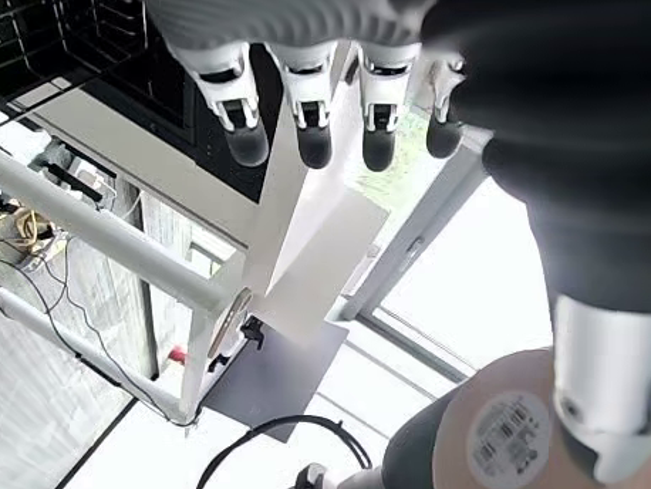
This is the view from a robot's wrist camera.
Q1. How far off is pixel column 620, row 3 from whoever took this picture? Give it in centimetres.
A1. 4.5 centimetres

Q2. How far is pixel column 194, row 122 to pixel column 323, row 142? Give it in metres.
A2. 0.379 metres

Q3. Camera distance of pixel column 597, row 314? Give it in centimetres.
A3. 7.3 centimetres

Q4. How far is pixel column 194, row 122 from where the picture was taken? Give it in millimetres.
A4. 538 millimetres

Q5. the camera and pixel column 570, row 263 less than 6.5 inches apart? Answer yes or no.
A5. yes

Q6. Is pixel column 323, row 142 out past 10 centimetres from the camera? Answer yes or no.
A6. yes

